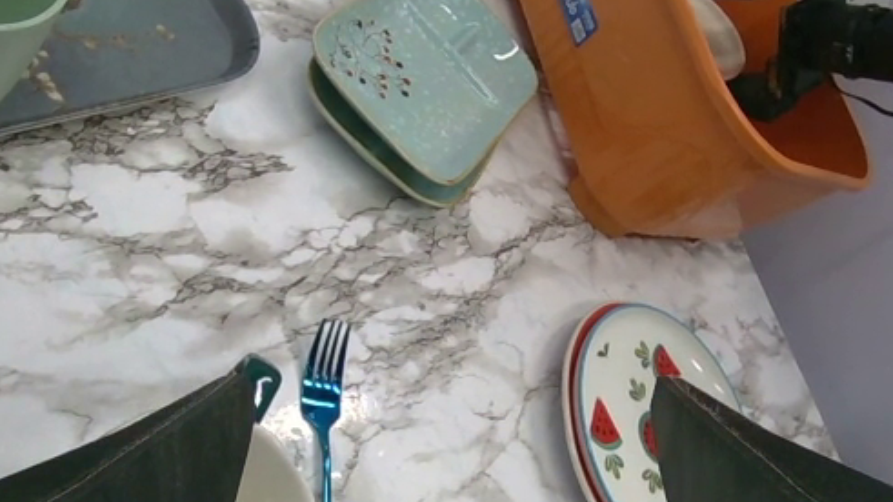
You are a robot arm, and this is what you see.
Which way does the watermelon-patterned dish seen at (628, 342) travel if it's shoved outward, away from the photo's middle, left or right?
right

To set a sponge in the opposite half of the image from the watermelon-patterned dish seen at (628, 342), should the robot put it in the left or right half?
left

